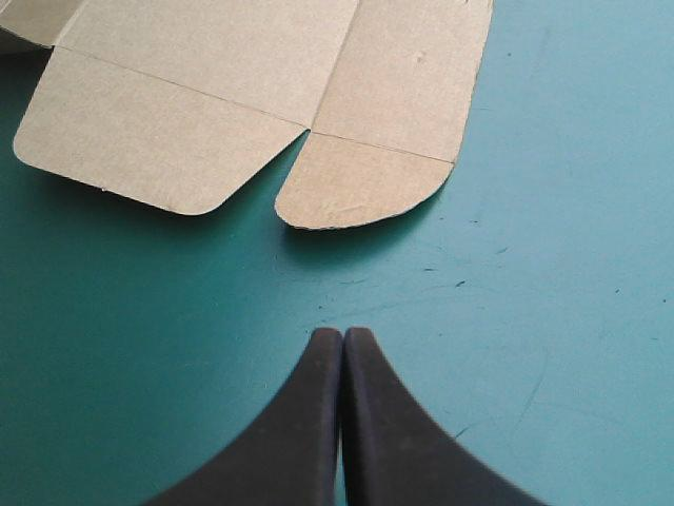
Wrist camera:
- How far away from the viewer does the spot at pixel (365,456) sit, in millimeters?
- 71 millimeters
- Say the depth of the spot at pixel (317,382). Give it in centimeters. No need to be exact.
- 9 centimeters
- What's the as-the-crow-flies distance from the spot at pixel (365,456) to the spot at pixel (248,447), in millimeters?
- 16 millimeters
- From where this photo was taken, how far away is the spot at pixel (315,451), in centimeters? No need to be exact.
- 7 centimeters
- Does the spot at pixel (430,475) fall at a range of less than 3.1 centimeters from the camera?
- no
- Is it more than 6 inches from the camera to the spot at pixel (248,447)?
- no
